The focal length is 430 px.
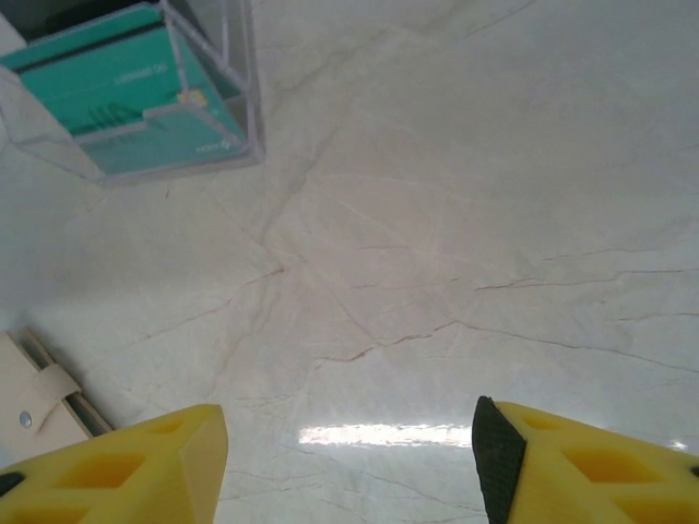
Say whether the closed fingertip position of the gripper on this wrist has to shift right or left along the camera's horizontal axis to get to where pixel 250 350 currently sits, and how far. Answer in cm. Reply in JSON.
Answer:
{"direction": "left", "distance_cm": 4.9}

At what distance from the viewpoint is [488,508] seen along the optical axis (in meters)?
0.084

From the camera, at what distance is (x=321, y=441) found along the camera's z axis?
0.684ft

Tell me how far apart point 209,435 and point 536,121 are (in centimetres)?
14.9

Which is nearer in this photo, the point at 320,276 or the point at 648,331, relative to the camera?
the point at 648,331

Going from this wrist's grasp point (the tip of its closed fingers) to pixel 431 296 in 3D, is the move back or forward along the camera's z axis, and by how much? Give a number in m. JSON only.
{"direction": "forward", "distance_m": 0.087}

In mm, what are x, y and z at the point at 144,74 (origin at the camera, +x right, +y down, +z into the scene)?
(-79, -75, 169)

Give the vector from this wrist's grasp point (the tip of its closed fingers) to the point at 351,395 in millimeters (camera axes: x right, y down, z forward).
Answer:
(2, 26, 107)

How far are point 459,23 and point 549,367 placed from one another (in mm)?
137

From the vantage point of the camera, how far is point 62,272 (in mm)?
259

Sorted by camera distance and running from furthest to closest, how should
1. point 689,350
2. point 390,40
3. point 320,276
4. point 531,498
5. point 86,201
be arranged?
point 86,201
point 320,276
point 390,40
point 689,350
point 531,498

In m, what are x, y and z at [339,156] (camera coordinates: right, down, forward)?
(-0.002, -0.046, 0.186)

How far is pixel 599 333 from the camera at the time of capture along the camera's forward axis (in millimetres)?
159

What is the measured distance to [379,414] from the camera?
196mm

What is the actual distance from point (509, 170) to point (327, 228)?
79mm

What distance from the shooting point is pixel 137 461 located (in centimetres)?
6.8

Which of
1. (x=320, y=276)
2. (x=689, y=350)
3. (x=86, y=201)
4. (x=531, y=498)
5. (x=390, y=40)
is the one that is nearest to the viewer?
(x=531, y=498)

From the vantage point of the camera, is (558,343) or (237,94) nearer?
(558,343)

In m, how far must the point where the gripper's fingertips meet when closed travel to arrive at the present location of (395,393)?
0.103

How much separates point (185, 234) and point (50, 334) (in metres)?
0.131

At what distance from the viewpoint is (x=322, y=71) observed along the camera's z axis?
18.4 centimetres

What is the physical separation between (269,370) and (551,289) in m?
0.134

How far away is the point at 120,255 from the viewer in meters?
0.240

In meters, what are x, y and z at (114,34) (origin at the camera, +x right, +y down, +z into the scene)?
(-0.086, -0.086, 0.159)

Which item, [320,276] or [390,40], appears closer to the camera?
[390,40]

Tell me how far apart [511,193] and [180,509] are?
5.77 inches

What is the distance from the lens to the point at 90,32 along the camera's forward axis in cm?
16.0
